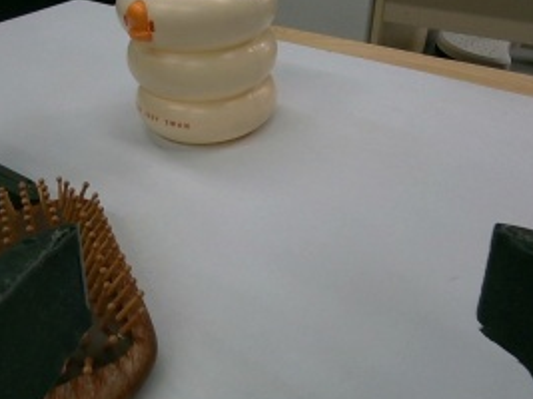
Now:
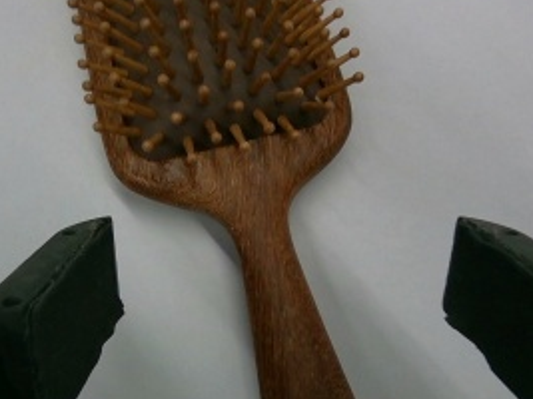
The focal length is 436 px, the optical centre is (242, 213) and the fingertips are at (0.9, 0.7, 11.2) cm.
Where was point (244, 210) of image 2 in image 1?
out of view
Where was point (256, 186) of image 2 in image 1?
out of view
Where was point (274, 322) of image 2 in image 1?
out of view
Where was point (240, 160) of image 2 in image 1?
out of view
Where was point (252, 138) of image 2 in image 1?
[64, 382]
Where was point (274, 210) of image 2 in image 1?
out of view
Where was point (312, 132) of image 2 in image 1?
[118, 364]
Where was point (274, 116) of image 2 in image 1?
[81, 359]
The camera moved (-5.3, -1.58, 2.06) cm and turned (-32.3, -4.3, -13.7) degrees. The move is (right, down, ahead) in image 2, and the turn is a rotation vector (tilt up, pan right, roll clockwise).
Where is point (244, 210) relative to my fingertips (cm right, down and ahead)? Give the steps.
Same point in image 1: out of view, so can't triangulate
Depth by eye ≈ 13.1 cm
Right of the camera = (x − centre x) × depth ÷ focal length = (244 − 242) × 13.1 ÷ 436 = 0.1 cm
Down from the camera = (y − centre y) × depth ÷ focal length = (210 − 213) × 13.1 ÷ 436 = -0.1 cm
From the fingertips = (right, down, depth) − fingertips = (0.1, -0.1, 13.1) − (0.9, 0.7, 11.2) = (-0.8, -0.8, 1.9) cm
Between the fingers? no
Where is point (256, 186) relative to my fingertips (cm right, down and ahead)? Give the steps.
Same point in image 1: out of view, so can't triangulate
Depth by eye ≈ 13.2 cm
Right of the camera = (x − centre x) × depth ÷ focal length = (256 − 242) × 13.2 ÷ 436 = 0.4 cm
Down from the camera = (y − centre y) × depth ÷ focal length = (186 − 213) × 13.2 ÷ 436 = -0.8 cm
From the fingertips = (right, down, depth) − fingertips = (0.4, -0.8, 13.2) − (0.9, 0.7, 11.2) = (-0.5, -1.5, 2.0) cm
Between the fingers? no
